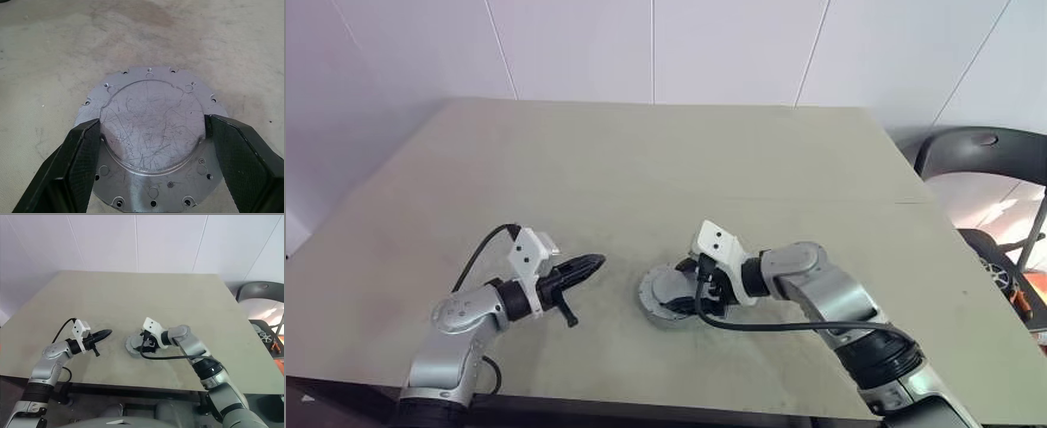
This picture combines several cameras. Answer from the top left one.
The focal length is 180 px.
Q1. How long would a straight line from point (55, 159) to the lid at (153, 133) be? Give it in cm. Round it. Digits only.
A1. 5

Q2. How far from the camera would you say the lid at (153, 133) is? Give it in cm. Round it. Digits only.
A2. 10

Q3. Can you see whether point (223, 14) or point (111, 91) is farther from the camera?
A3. point (223, 14)

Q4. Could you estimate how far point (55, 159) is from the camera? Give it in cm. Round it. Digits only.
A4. 6

